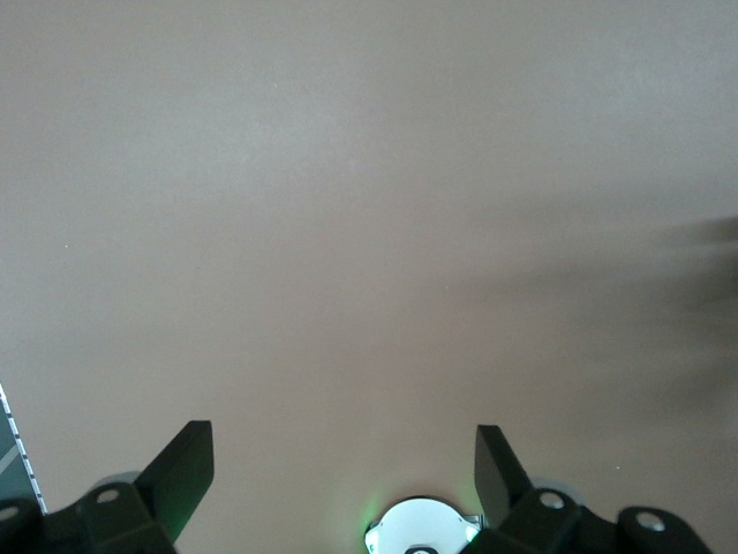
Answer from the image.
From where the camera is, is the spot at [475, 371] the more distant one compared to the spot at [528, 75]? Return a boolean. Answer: True
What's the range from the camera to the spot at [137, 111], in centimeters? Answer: 58.3 cm or so.
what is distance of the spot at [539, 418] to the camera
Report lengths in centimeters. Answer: 65.7 cm from the camera.
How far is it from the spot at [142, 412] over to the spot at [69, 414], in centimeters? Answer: Just about 12.3 cm.
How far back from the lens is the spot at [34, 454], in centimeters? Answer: Somewhere near 73.2 cm.
